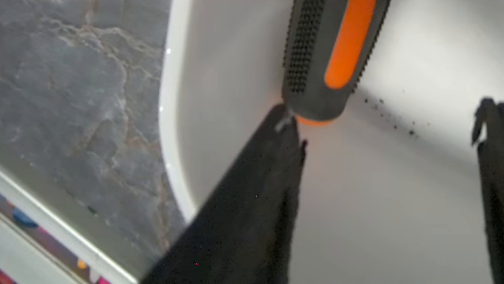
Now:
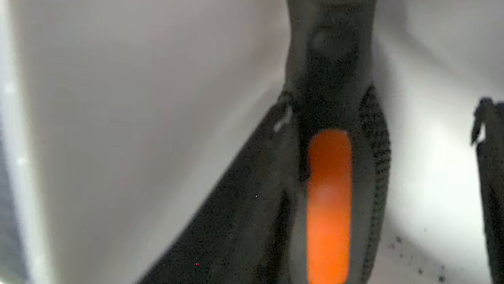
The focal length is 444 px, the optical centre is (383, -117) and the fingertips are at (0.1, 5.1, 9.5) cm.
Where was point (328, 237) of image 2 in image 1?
[350, 39]
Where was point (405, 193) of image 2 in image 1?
[391, 58]
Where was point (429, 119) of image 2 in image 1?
out of view
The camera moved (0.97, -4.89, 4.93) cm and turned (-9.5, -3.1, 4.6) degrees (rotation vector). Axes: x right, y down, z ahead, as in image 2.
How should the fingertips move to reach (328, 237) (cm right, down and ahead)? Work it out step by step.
Match in image 1: (350, 39)
Lens distortion: small
Corrected for the turn = (350, 39) rotated by (9.5, 3.1, -4.6) degrees = (384, -39)
Parallax in y = -39 - 237 = -276 px
Pixels from centre = -39 - (-117) = 78 px
Depth = (focal length * move down - pixels from centre * move ahead) / parallax = (444 * (-4.89) - 78 * 4.93) / (-276) = (-2171.16 - 384.54) / (-276) = -2555.7 / (-276) = 9.3 cm
Right of the camera ~ -1.2 cm
Down from the camera ~ 6.9 cm
Offset = (right, down, depth) - fingertips = (-1.2, 6.9, 9.3) - (0.1, 5.1, 9.5) = (-1.3, 1.8, -0.2) cm
If I closed now, would that point be between the fingertips? maybe
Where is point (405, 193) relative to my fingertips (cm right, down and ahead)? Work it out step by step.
Match in image 1: (391, 58)
Lens distortion: small
Corrected for the turn = (391, 58) rotated by (9.5, 3.1, -4.6) degrees = (425, -24)
Parallax in y = -24 - 193 = -217 px
Pixels from centre = -24 - (-117) = 93 px
Depth = (focal length * move down - pixels from centre * move ahead) / parallax = (444 * (-4.89) - 93 * 4.93) / (-217) = (-2171.16 - 458.49) / (-217) = -2629.65 / (-217) = 12.1 cm
Right of the camera ~ 0.6 cm
Down from the camera ~ 7.9 cm
Offset = (right, down, depth) - fingertips = (0.6, 7.9, 12.1) - (0.1, 5.1, 9.5) = (0.5, 2.8, 2.6) cm
If I closed now, would that point be between the fingertips? no
